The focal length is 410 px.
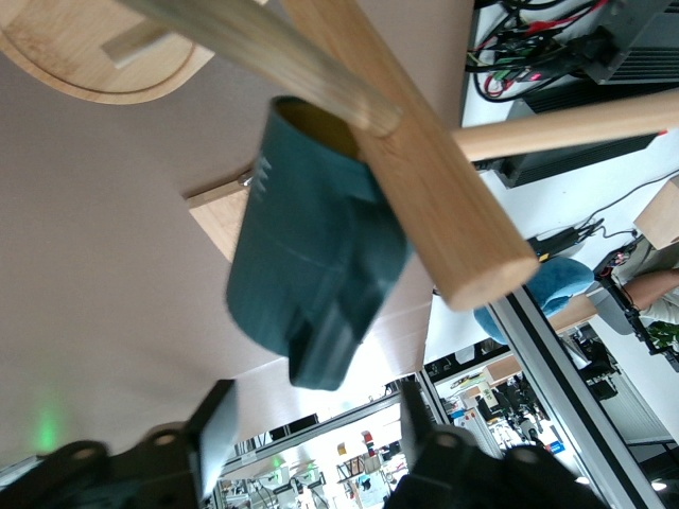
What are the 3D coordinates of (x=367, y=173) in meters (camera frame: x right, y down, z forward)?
(0.007, -0.026, 0.122)

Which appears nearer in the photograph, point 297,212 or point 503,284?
point 503,284

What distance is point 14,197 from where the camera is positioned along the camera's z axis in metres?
0.367

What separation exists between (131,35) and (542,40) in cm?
40.9

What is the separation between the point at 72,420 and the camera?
836 millimetres

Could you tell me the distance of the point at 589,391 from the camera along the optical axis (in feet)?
1.414

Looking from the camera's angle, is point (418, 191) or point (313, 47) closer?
point (313, 47)

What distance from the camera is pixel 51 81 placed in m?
0.290

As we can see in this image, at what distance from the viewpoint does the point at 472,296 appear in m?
0.099

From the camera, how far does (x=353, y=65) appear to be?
4.93 inches

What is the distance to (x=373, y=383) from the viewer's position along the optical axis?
5.163ft

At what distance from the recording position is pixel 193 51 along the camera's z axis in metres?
0.309

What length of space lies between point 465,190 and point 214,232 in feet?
1.389

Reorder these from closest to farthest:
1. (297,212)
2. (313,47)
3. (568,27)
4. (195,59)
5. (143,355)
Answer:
1. (313,47)
2. (297,212)
3. (195,59)
4. (568,27)
5. (143,355)

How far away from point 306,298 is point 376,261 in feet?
0.091

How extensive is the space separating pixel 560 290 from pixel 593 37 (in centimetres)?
73.4

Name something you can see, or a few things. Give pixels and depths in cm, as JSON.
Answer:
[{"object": "cup", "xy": [314, 266], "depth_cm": 13.3}]

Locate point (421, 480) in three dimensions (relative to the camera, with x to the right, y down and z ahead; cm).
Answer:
(1.7, 4.8, 8.9)
